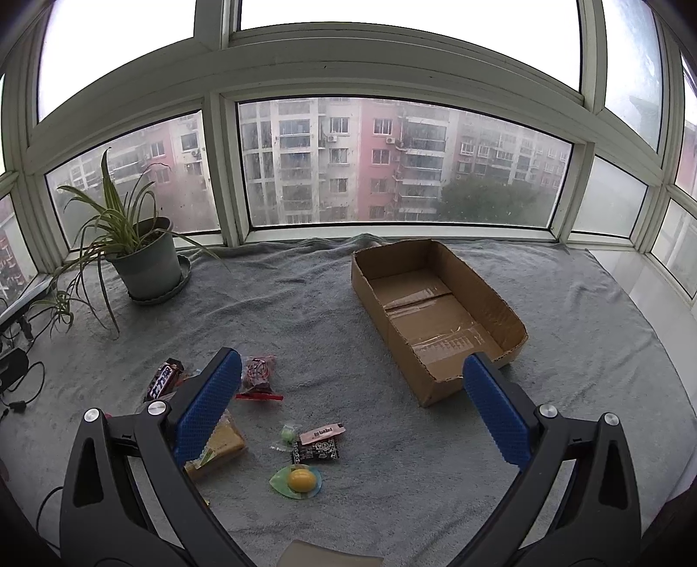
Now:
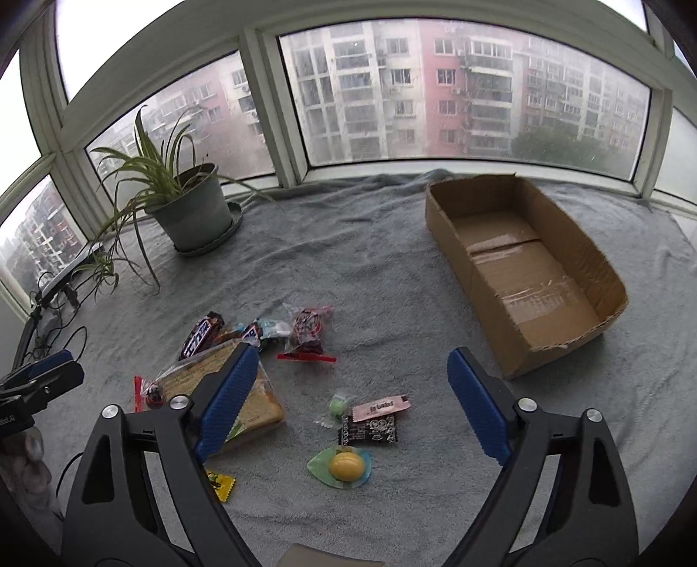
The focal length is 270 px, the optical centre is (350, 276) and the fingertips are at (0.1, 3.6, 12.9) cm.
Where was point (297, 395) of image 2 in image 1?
[253, 428]
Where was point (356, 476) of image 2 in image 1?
[311, 488]
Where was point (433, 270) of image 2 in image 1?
[357, 324]
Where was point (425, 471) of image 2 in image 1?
[365, 479]
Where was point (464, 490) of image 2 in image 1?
[400, 492]
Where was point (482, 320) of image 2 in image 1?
[399, 363]
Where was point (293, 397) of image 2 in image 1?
[250, 429]
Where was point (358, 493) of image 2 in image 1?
[314, 501]
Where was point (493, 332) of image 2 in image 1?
[407, 371]
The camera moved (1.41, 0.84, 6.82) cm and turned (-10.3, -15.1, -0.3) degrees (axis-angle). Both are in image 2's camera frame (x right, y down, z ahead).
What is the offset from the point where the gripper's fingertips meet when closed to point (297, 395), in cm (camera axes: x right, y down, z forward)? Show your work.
Match in image 1: (253, 428)
Lens distortion: too large to triangulate
Depth ≈ 23.5 cm
Right of the camera ≈ -5.0 cm
Down from the camera ≈ 11.3 cm
From the fingertips = (right, down, depth) - fingertips = (-5.0, 11.3, 23.5) - (0.1, 3.6, 12.9) = (-5.1, 7.7, 10.6) cm
Between the fingers? no
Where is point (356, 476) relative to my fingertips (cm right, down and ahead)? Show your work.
Match in image 1: (311, 488)
Lens distortion: too large to triangulate
Depth ≈ 17.0 cm
Right of the camera ≈ 0.5 cm
Down from the camera ≈ 15.9 cm
From the fingertips = (right, down, depth) - fingertips = (0.5, 15.9, 17.0) - (0.1, 3.6, 12.9) = (0.4, 12.3, 4.1) cm
Between the fingers? no
